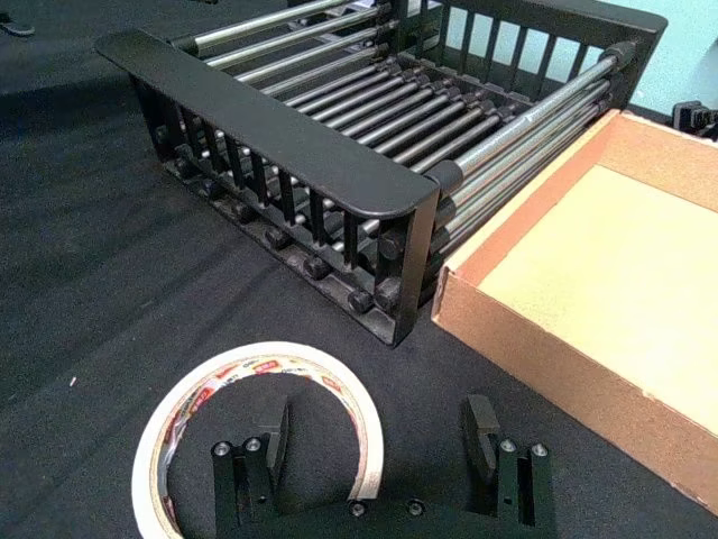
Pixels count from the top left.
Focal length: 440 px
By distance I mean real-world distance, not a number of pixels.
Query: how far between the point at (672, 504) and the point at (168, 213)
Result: 28.7 centimetres
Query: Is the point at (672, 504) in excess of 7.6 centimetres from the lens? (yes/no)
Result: Yes
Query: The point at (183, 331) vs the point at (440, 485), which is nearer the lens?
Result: The point at (440, 485)
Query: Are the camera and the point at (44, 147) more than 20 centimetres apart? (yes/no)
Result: Yes
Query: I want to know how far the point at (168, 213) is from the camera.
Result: 27.2 centimetres
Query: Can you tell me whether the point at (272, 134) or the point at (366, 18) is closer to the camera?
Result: The point at (272, 134)
